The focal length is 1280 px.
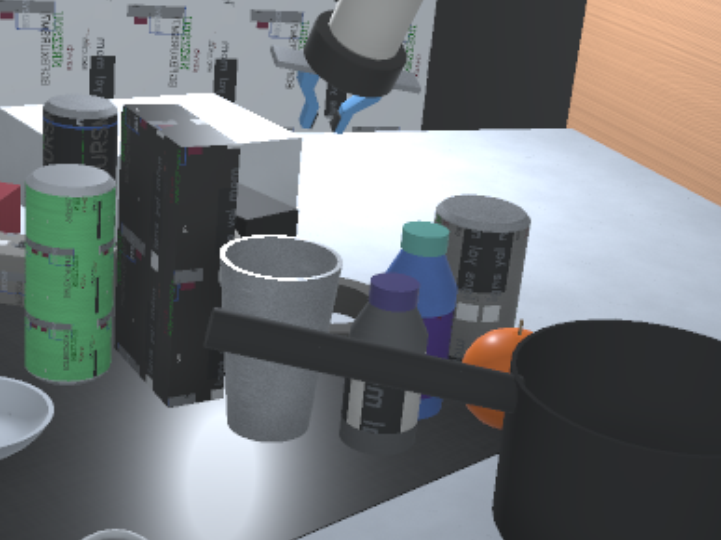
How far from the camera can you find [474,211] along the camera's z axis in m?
0.870

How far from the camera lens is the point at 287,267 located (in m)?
0.813

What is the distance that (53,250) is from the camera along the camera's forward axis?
2.633 feet

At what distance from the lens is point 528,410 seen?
679 mm

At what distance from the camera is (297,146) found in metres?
1.157

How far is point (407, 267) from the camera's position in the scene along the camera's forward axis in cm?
81.1

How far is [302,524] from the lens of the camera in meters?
0.715

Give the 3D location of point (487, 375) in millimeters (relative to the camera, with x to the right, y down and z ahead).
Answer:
(69, 57, 692)

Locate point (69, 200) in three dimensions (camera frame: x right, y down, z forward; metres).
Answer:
(-0.174, -0.042, 0.791)

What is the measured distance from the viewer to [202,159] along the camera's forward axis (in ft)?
2.526

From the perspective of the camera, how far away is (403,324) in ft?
2.520
